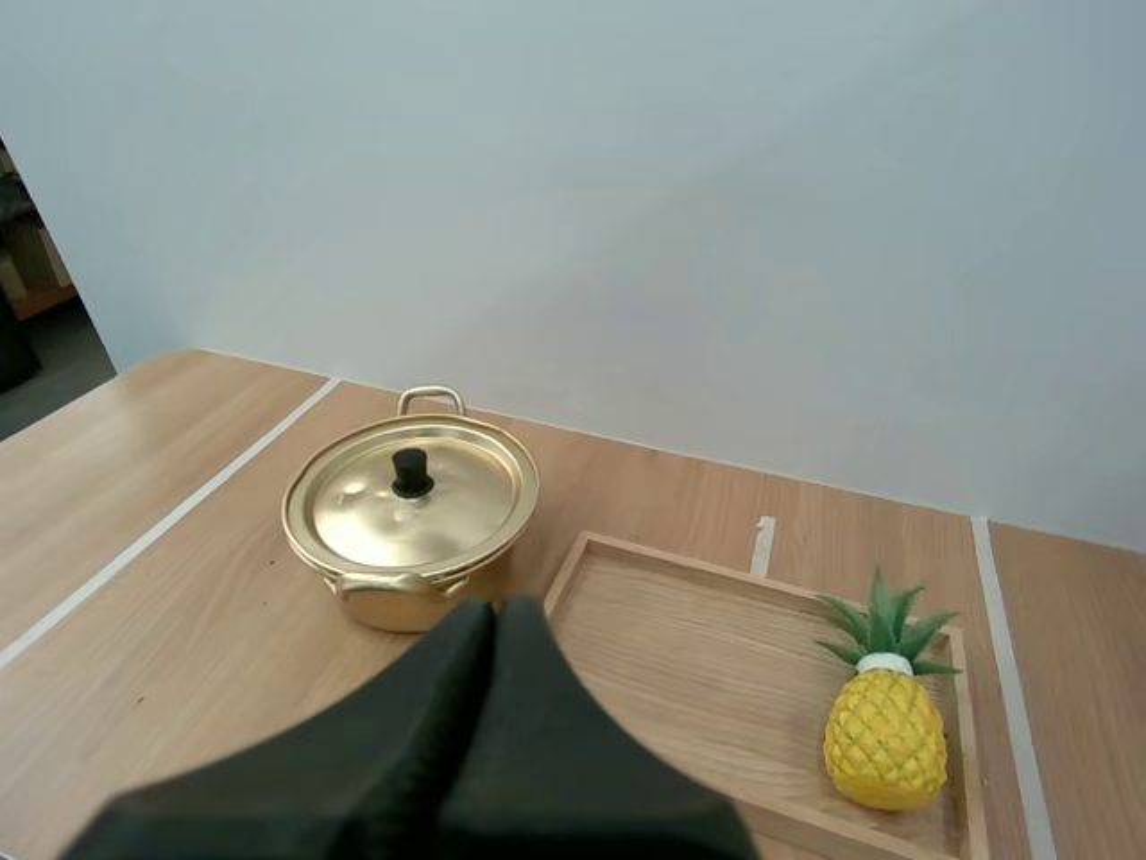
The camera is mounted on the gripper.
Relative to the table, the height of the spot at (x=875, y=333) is 15 centimeters.
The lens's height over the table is 38 centimeters.
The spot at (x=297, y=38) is 32 centimeters above the table.
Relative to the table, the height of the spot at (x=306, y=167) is 22 centimeters.
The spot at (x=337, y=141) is 24 centimeters above the table.
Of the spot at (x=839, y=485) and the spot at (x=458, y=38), the spot at (x=839, y=485) is lower.
